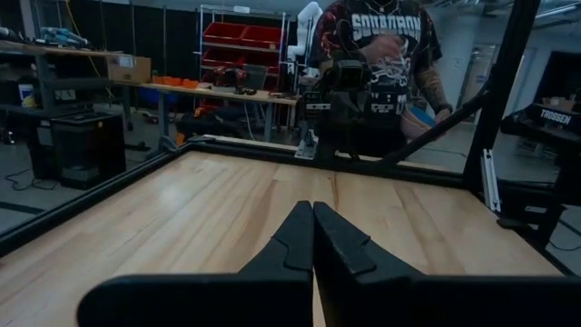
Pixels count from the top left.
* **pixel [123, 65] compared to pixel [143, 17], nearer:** pixel [123, 65]
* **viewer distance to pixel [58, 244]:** 38cm
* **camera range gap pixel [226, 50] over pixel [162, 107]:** 87cm
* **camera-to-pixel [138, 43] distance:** 408cm
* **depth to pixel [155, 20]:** 403cm
